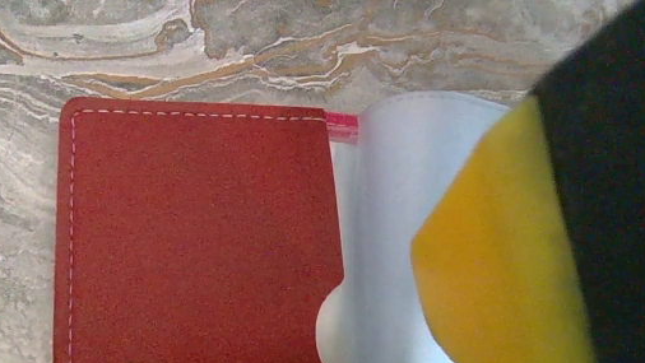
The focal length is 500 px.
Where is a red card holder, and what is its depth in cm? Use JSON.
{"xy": [199, 331], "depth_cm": 10.2}
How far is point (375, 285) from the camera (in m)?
0.108
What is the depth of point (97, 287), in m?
0.103
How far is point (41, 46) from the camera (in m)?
0.116
